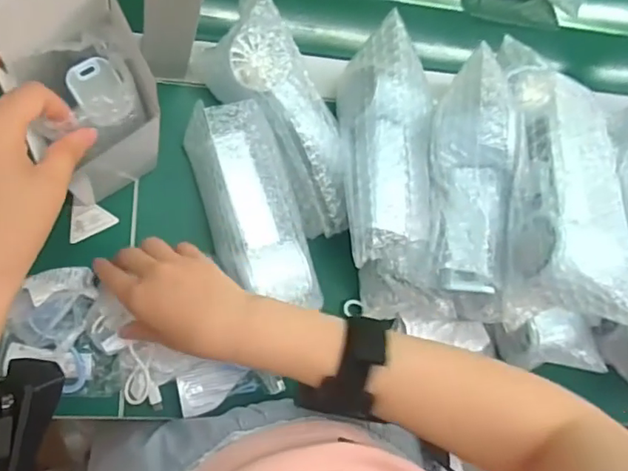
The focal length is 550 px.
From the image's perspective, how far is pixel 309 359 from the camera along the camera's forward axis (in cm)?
35.6

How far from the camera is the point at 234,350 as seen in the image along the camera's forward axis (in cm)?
35.9

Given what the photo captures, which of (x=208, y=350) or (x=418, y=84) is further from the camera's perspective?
(x=418, y=84)

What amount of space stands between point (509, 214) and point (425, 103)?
0.113 metres

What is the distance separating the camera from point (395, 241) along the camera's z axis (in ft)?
1.439

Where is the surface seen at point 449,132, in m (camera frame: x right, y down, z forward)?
(0.106, -0.083, 0.464)

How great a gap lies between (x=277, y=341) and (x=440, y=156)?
211 millimetres

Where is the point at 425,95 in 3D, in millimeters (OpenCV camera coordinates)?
(91, -118, 482)

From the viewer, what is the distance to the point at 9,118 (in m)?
0.243

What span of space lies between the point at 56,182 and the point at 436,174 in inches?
12.00

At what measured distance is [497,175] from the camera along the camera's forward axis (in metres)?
0.458

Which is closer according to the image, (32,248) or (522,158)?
(32,248)

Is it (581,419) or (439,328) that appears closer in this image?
(581,419)

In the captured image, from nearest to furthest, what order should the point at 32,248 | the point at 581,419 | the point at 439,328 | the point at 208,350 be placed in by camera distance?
the point at 32,248 < the point at 581,419 < the point at 208,350 < the point at 439,328

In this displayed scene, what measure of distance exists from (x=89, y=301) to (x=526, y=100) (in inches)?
15.21

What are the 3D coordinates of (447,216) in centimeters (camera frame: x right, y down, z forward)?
(10.4, -1.5, 45.9)

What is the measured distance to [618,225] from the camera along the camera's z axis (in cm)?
42.8

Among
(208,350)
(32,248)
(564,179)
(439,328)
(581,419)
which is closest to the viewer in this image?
(32,248)

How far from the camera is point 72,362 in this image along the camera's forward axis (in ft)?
1.397

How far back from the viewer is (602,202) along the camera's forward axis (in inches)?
16.93

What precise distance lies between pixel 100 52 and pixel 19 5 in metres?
0.061

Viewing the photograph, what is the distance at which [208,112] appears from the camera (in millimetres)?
422

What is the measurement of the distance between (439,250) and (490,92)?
0.409 ft
